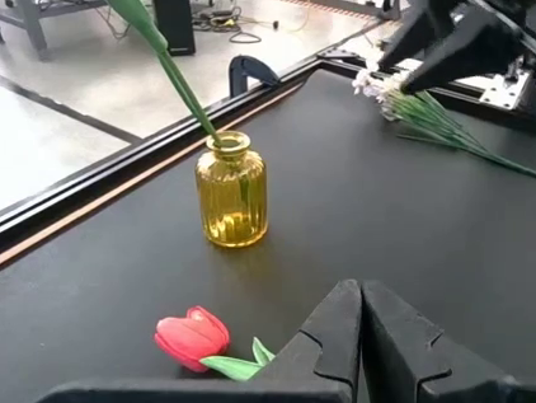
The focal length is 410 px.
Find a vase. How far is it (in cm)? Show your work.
Position in the image: (230, 168)
Edge pixels: (229, 131), (233, 247)
Apparent size = √((233 - 229)² + (247 - 131)²) = 116 px
True size ≈ 10.3 cm
Depth = focal length × true size / apparent size = 410 × 10.3 / 116 = 36.4 cm
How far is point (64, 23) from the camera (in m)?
3.61
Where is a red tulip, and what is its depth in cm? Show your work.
Position in the image: (191, 336)
Edge pixels: (173, 318), (213, 355)
Apparent size = √((213 - 173)² + (355 - 318)²) = 54 px
True size ≈ 3.7 cm
Depth = focal length × true size / apparent size = 410 × 3.7 / 54 = 28.1 cm
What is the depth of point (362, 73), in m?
0.61
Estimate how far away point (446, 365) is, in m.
0.06
